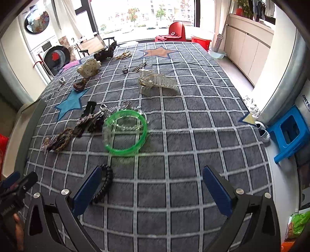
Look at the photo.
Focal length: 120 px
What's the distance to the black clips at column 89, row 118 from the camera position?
20.7 cm
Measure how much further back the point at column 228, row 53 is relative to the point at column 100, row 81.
101.4 cm
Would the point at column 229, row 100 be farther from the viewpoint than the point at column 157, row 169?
Yes
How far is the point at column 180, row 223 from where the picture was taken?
11.5 cm
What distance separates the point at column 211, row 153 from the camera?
16.0 cm
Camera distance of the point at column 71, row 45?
117.6 cm
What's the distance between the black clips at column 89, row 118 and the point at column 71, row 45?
202.2 cm
